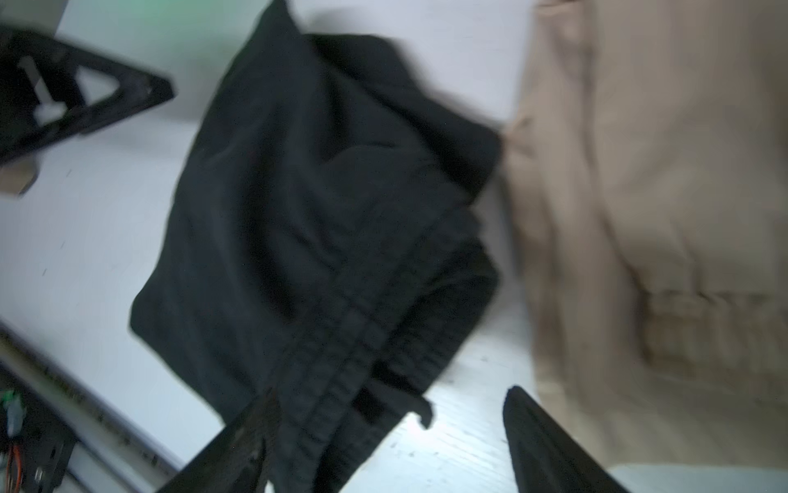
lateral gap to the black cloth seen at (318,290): 41 mm to the left
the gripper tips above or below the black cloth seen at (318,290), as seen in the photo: below
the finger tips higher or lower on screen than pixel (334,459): higher
